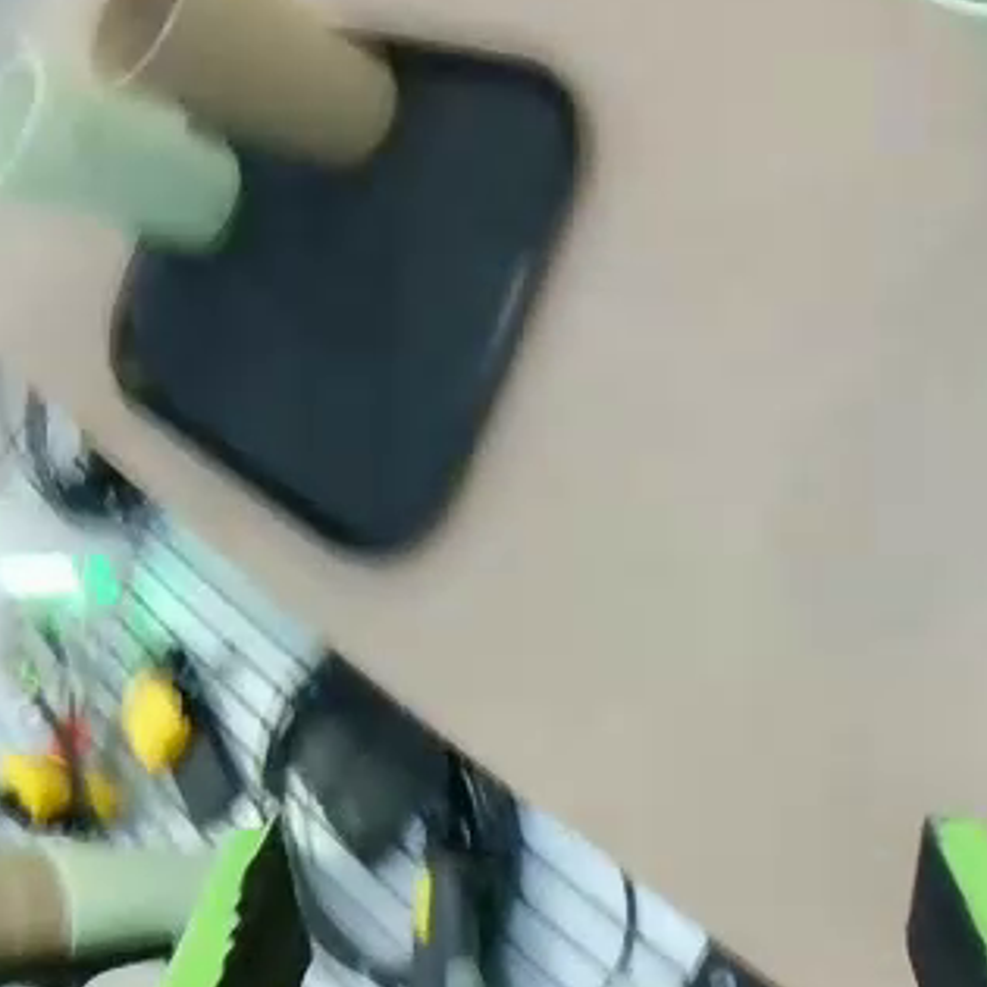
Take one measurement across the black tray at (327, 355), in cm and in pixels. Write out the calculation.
Physical span: about 26.5 cm
Edge pixels: (250, 479), (432, 46)
Apparent span = sqrt((432 - 250)^2 + (479 - 46)^2) = 470 px
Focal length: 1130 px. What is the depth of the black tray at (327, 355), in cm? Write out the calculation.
Distance from the camera = focal length * physical span / apparent span = 1130 * 26.5 / 470 = 63.7 cm
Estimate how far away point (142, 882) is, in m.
0.760
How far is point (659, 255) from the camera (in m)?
0.491
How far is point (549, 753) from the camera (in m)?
0.498
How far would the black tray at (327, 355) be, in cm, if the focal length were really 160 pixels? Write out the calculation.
Distance from the camera = focal length * physical span / apparent span = 160 * 26.5 / 470 = 9.0 cm
